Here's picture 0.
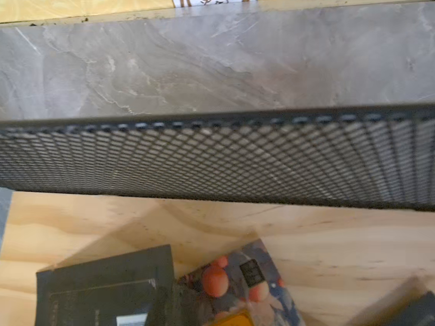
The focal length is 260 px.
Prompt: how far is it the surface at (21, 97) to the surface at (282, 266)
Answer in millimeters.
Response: 409 millimeters

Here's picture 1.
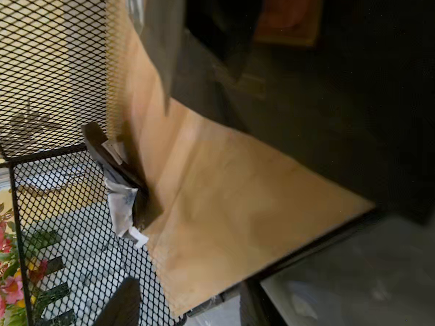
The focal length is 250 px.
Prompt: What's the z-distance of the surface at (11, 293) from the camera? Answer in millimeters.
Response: 297 millimeters

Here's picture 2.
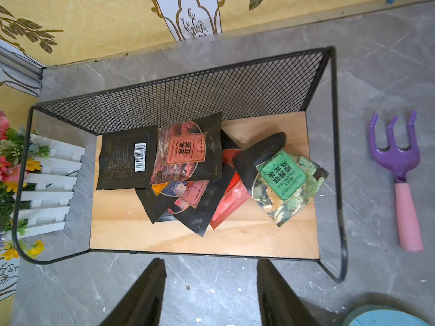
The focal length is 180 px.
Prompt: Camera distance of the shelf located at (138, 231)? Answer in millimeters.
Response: 236 millimeters

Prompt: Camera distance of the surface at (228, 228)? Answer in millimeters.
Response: 216 millimeters

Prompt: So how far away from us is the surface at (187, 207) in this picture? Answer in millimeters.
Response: 213 millimeters

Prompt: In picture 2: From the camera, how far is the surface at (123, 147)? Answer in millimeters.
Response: 253 millimeters

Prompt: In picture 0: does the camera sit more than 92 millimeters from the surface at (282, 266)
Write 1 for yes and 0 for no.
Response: 1

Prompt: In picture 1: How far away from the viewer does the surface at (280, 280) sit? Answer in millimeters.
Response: 95 millimeters

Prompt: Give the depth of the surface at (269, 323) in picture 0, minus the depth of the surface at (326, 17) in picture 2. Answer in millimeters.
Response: -292 millimeters

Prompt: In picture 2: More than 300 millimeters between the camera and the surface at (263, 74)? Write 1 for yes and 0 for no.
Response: 0

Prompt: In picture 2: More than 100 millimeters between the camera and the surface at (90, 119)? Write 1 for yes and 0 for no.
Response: 1

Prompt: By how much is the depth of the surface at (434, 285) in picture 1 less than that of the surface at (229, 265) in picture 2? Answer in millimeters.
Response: 309 millimeters

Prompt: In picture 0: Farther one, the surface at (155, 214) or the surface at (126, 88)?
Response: the surface at (126, 88)

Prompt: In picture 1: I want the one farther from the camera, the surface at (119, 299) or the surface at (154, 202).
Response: the surface at (154, 202)

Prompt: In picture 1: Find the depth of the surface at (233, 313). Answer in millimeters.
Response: 126 millimeters

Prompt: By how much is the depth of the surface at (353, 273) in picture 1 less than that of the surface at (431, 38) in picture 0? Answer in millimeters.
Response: 272 millimeters

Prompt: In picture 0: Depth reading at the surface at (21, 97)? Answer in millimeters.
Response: 339 millimeters

